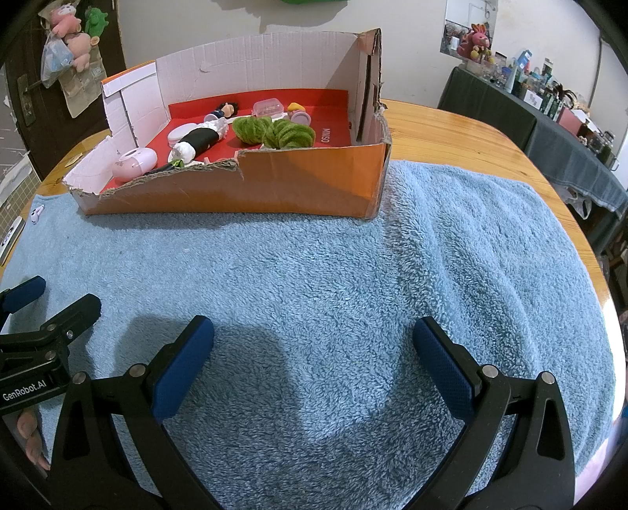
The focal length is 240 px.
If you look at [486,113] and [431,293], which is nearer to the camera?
[431,293]

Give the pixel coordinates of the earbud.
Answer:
(34,216)

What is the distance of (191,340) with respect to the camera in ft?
0.273

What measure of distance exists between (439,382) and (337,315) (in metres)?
0.058

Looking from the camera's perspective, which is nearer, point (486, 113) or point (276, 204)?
point (276, 204)

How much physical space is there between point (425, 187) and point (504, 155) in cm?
22.6

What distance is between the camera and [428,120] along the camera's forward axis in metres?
0.290

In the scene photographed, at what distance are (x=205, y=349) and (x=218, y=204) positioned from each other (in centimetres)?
8.8

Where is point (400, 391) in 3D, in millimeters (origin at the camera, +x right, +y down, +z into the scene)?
(39, 63, 89)

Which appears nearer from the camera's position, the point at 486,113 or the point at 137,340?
the point at 137,340

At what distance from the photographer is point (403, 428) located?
7.8 cm

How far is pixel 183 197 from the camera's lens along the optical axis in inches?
5.24

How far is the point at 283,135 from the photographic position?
169 millimetres

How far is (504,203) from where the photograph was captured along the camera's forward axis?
168 millimetres

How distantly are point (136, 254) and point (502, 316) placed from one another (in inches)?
9.14

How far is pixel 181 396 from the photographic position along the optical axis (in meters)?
0.067

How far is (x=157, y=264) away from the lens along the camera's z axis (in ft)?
0.433

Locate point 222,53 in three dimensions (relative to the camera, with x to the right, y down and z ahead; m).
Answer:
(-0.111, -0.247, 0.214)
